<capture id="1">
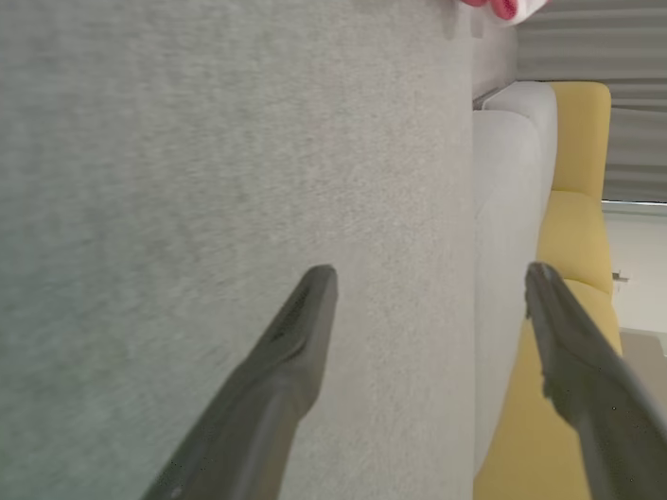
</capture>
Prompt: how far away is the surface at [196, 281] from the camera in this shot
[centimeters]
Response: 12.0

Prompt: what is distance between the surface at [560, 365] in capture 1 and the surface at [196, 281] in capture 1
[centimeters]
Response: 8.6

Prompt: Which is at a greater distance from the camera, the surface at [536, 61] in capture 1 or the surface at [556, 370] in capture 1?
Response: surface at [536, 61] in capture 1

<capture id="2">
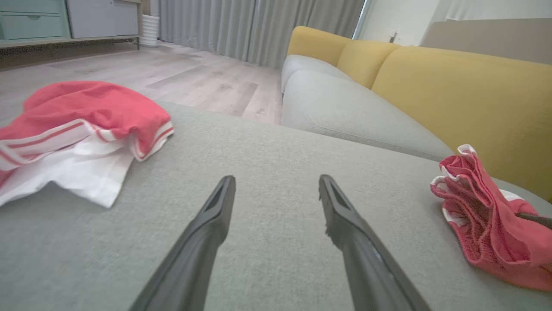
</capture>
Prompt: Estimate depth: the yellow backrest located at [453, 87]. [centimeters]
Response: 82.5

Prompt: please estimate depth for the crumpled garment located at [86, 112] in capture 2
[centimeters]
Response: 23.0

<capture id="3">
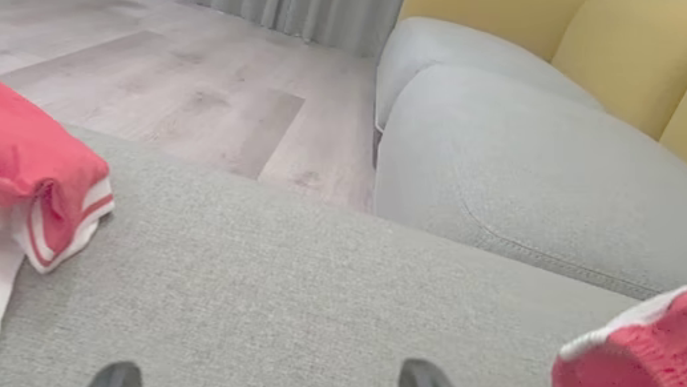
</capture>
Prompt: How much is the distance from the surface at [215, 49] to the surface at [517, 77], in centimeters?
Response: 148.1

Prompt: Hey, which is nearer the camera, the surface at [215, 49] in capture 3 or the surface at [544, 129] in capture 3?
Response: surface at [544, 129] in capture 3

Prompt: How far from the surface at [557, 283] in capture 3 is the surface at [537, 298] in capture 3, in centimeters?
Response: 4.9

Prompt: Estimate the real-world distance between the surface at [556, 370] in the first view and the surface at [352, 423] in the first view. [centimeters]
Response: 13.0

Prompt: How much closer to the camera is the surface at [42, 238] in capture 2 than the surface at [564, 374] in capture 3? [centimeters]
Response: 10.4

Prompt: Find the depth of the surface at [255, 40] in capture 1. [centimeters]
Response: 12.5

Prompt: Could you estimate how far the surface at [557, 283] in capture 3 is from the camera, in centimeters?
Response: 44.9

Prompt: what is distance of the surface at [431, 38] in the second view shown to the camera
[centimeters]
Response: 147.9

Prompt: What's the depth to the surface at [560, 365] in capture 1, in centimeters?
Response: 7.5

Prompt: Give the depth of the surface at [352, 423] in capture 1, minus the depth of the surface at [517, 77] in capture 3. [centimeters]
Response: -145.2

